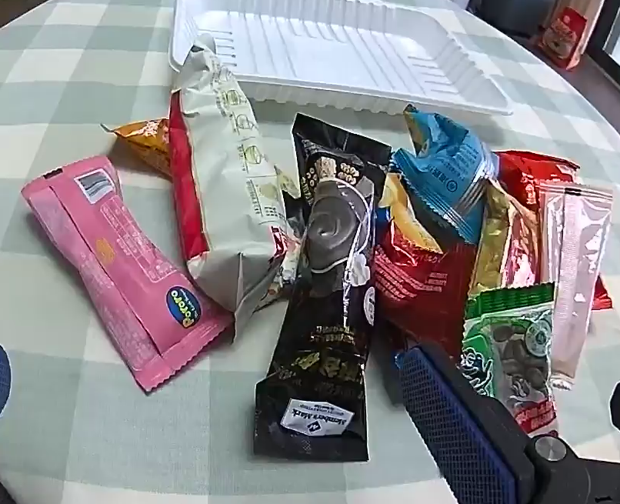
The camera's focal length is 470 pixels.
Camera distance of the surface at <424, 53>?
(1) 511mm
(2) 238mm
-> (1)
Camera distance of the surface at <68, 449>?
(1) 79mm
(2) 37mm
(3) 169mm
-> (3)
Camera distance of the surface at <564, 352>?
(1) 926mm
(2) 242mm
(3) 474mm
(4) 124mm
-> (2)
